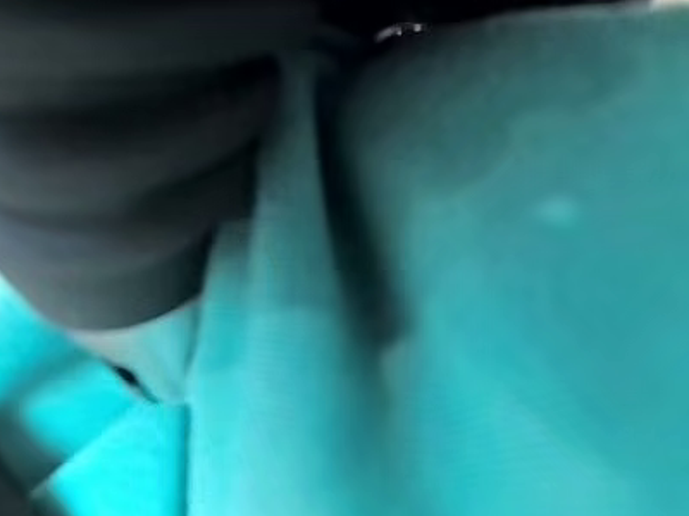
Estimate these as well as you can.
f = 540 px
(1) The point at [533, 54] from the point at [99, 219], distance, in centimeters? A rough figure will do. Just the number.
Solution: 5
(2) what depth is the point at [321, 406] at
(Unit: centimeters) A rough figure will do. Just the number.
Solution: 7
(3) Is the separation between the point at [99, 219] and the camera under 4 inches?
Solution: Yes.
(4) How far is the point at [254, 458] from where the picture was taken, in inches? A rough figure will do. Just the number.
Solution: 3
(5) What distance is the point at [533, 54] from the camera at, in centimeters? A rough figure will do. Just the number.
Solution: 6
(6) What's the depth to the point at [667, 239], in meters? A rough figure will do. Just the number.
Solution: 0.06
